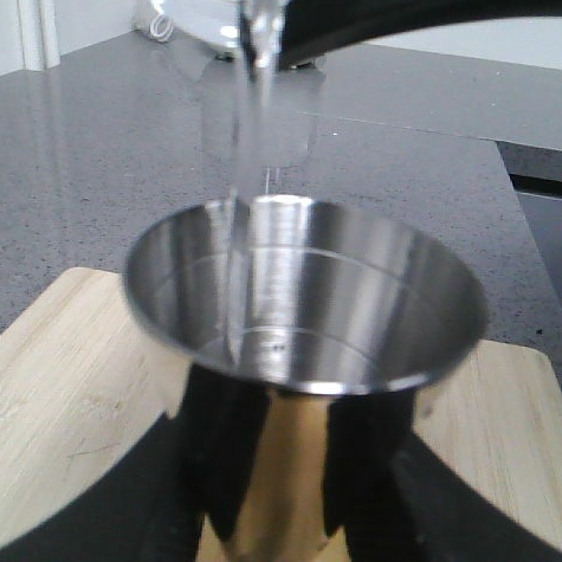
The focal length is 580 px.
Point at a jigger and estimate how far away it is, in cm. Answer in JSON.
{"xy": [365, 310], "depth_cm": 9.6}
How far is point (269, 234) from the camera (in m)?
0.096
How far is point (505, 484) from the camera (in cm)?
23.8
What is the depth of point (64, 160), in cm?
53.4
